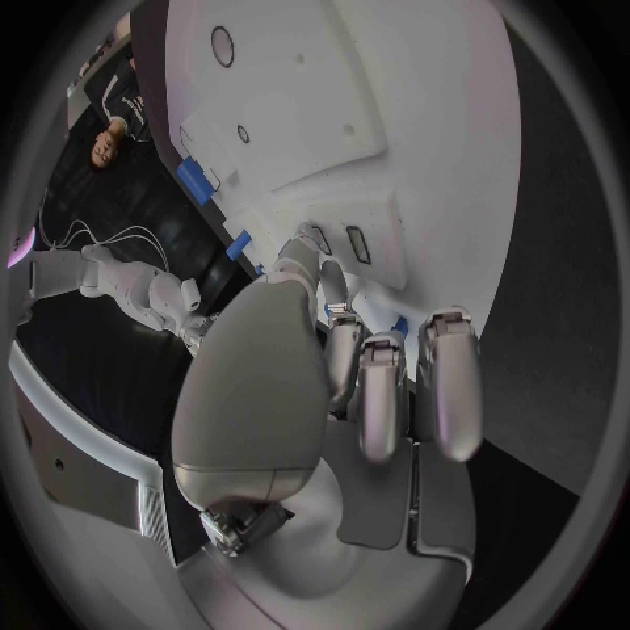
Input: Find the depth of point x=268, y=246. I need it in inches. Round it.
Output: 9
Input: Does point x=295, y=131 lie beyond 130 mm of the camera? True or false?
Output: False.
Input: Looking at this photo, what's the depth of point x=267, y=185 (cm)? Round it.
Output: 12
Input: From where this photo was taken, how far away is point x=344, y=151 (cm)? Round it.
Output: 6
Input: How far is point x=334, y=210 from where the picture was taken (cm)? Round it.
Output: 10
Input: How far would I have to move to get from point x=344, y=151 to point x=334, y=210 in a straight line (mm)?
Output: 34
